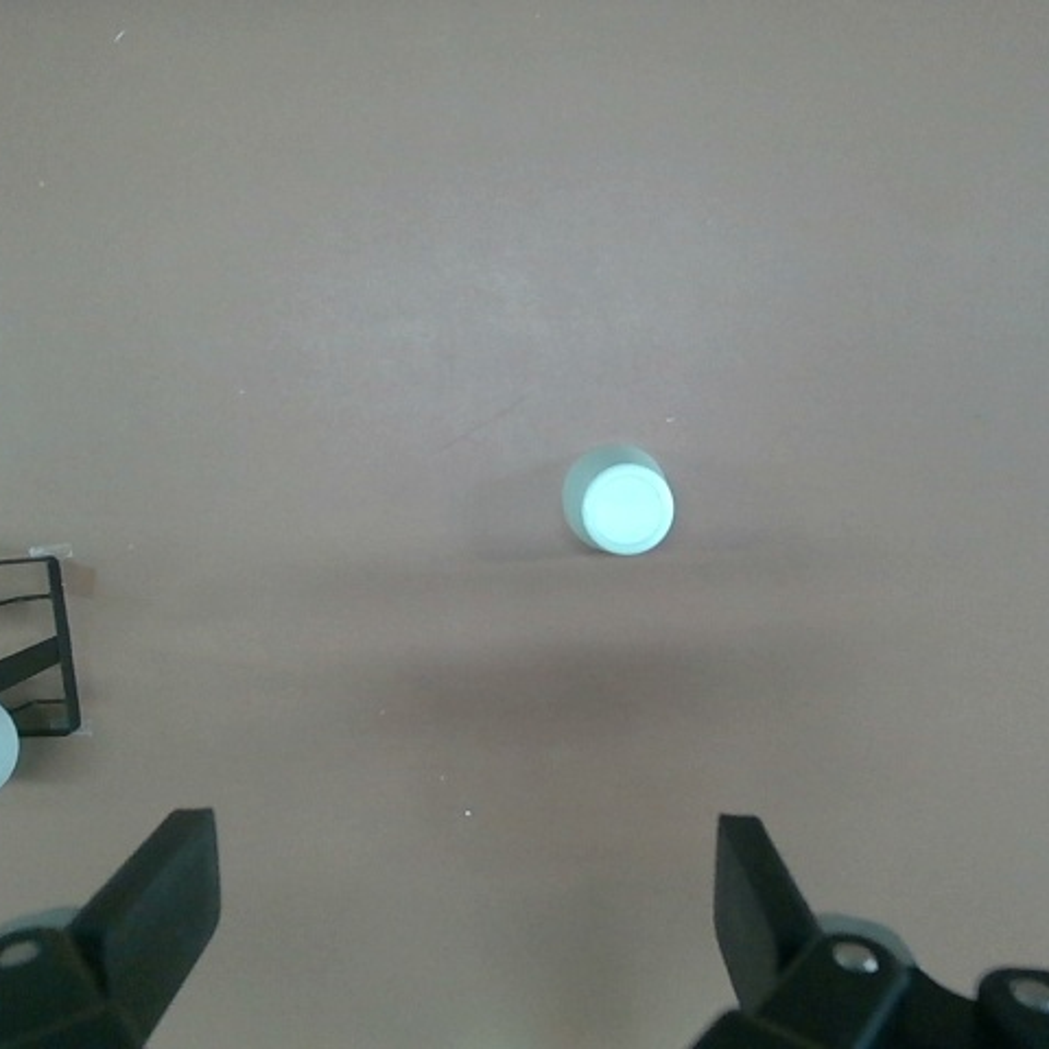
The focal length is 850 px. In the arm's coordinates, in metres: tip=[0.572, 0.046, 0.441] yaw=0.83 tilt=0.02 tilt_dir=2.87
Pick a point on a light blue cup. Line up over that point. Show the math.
Light blue cup: at (617, 497)
Where the gripper would land: (517, 550)
Error right in the picture ~ 0.062 m
Error up in the picture ~ 0.043 m
Picture right, in the arm's axes = (cos(yaw), sin(yaw)) = (cos(0.83), sin(0.83)) = (0.675, 0.738)
Picture up, in the arm's axes = (-sin(yaw), cos(yaw)) = (-0.738, 0.675)
Move = error right * picture right + error up * picture up = 0.062 * (0.675, 0.738) + 0.043 * (-0.738, 0.675) = (0.010, 0.075) m
Target = tip + move = (0.572, 0.046) + (0.010, 0.075) = (0.582, 0.121) m
Length of the move = sqrt(0.010**2 + 0.075**2) = 0.076 m
Lined up already (within 0.02 m)? 0.076 >= 0.02, so no
